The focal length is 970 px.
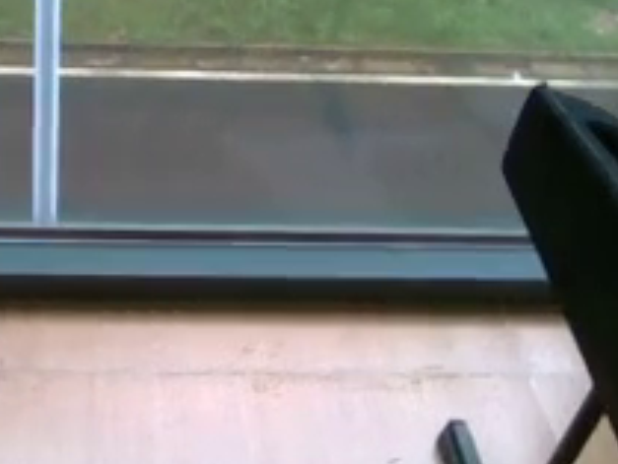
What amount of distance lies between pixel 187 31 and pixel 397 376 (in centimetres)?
58.9

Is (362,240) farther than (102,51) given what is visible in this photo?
Yes

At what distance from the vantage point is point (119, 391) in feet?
4.392

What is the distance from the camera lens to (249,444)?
1.329m

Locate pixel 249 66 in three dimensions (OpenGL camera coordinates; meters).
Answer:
(-0.081, 0.227, -1.325)

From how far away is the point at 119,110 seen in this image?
1.325 metres

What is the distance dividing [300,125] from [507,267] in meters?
0.425

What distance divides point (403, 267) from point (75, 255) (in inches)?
19.87

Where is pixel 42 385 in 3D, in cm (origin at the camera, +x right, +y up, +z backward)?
(-36.6, -21.4, -131.5)

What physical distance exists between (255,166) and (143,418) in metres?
0.403

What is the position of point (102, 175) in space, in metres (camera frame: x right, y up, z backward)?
(-0.303, 0.083, -1.401)

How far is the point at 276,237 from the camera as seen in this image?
5.060 ft

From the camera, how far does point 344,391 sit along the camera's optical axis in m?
1.434

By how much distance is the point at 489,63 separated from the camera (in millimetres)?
1410

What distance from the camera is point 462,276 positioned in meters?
1.576

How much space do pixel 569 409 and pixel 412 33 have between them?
23.04 inches

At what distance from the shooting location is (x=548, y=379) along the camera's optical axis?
5.057ft

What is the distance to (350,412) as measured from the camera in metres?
1.411

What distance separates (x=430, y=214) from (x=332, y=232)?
0.513 feet
